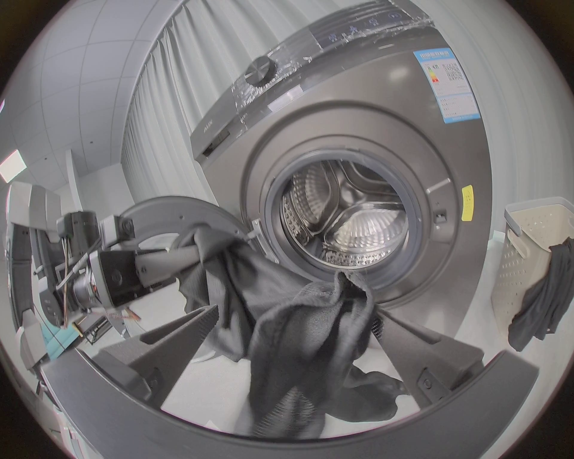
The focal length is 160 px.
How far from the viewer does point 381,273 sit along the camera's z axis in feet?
0.998

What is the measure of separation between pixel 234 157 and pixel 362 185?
1.332ft

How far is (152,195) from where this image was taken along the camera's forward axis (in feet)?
6.192

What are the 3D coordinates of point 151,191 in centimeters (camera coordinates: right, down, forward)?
(-209.8, -58.4, 186.3)

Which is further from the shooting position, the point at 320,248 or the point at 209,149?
the point at 320,248

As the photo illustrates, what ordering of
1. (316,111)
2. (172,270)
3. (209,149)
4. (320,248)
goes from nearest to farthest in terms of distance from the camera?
1. (172,270)
2. (316,111)
3. (209,149)
4. (320,248)

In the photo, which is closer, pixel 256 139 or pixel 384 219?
pixel 256 139

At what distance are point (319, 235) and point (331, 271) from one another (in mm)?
274

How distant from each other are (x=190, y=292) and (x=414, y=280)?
367 millimetres

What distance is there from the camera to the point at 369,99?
0.163m

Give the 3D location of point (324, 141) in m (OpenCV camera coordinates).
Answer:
(0.060, -0.146, 0.234)

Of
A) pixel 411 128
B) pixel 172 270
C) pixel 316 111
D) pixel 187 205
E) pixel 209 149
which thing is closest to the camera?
pixel 172 270

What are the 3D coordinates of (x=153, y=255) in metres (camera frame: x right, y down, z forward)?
(-0.123, 0.024, 0.113)

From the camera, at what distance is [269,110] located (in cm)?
23.4

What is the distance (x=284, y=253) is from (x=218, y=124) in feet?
1.152

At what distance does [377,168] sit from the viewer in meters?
0.209

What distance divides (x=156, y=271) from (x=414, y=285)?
0.412 m

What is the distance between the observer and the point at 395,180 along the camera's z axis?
7.92 inches

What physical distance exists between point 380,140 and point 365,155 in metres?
0.033

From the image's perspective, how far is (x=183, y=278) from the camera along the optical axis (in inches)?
4.75

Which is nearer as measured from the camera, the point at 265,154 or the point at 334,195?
the point at 265,154

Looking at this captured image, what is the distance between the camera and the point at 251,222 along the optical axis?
1.350 feet

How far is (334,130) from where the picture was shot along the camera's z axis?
0.216 meters
